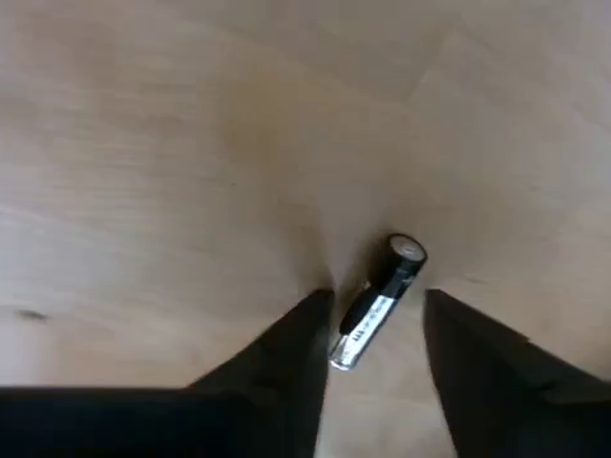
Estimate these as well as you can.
the point at (397, 277) z distance from camera:
3.6 inches
the small battery z-depth:
3.8 inches
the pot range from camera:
can't see any pot
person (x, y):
can't see any person
the point at (144, 157) camera distance:
3.1 inches
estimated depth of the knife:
no knife in view
